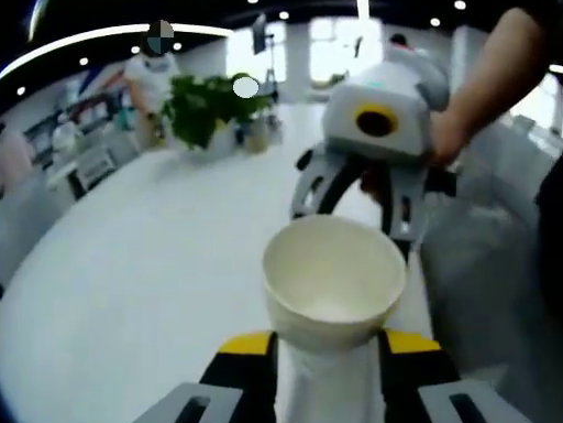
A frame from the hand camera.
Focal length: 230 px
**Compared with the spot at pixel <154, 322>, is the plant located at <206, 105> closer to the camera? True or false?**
False.

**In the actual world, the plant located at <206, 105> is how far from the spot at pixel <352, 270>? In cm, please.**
64.2 cm

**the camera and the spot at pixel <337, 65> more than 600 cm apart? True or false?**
False.

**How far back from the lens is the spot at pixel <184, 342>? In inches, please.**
Depth: 9.4 in.

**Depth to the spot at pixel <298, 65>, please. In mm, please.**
It's about 4578 mm away.

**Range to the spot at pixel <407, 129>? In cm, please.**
The camera is 12.1 cm from the spot at pixel <407, 129>.

